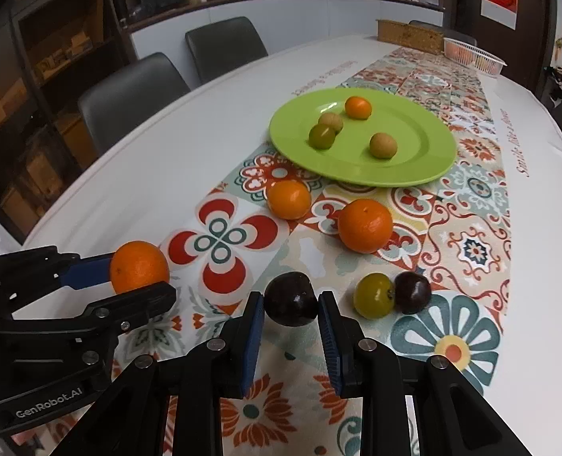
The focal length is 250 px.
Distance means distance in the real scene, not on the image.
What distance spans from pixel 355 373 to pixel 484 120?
1.538 feet

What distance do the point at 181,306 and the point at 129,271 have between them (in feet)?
0.221

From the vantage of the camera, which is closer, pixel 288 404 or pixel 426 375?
pixel 426 375

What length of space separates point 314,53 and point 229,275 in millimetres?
668

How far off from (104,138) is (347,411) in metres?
0.891

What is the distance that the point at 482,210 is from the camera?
7.18 inches

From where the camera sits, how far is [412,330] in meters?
0.135

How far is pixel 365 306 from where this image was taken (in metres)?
0.135

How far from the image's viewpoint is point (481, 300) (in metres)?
0.134

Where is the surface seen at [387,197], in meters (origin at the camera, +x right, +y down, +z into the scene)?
(0.095, -0.028, 0.205)

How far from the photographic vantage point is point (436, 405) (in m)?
0.044

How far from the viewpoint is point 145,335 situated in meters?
0.156

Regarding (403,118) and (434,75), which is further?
(434,75)

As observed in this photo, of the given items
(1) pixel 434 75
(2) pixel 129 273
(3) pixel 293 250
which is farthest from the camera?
(1) pixel 434 75

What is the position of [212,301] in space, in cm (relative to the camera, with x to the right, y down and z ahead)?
(-5.0, 5.3, 16.8)

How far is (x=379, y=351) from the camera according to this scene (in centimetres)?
7.0

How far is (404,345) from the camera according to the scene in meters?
0.130
